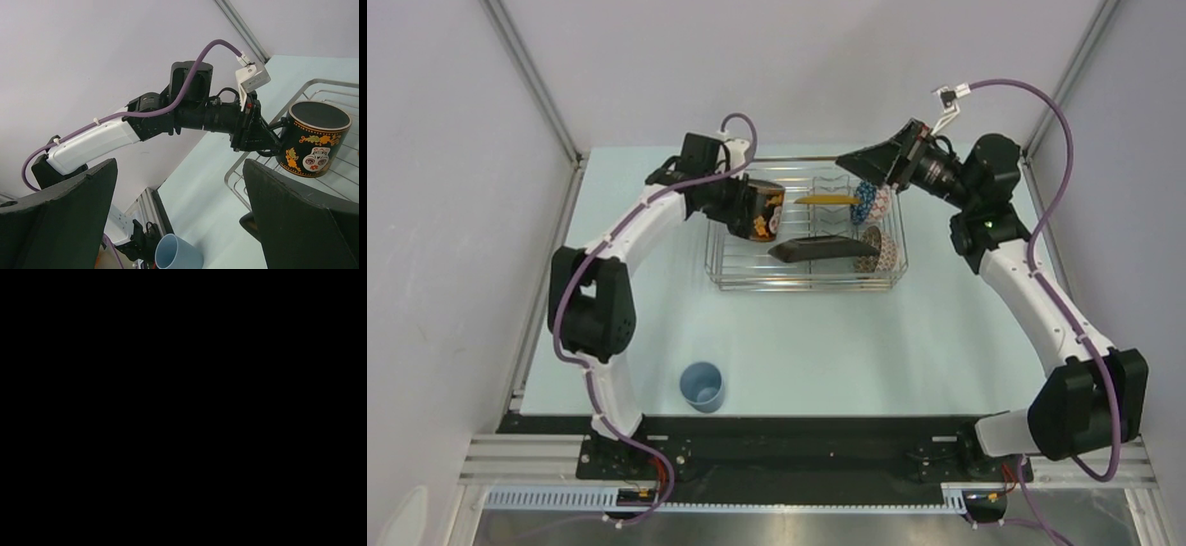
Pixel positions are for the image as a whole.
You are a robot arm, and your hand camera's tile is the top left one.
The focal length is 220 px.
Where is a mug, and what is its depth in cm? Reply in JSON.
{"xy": [314, 140], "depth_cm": 37.4}
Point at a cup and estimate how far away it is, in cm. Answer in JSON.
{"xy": [176, 255], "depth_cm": 48.4}
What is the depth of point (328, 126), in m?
0.362
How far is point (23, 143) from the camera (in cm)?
73.6
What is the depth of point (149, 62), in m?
0.772
